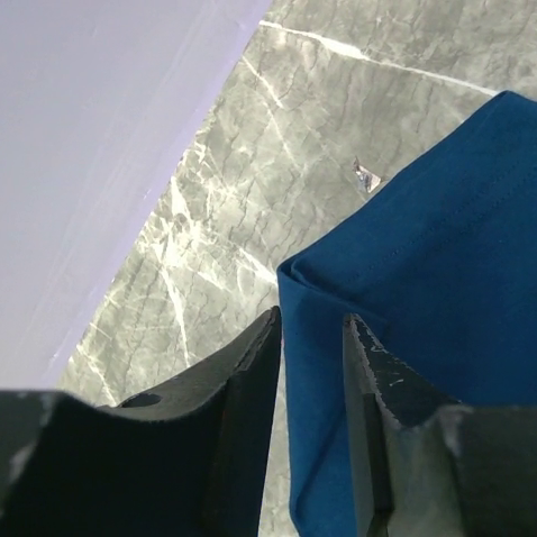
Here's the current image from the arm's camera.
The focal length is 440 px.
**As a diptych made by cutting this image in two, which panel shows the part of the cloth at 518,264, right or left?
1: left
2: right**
2: right

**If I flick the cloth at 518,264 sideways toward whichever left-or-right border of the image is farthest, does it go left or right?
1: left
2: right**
1: left

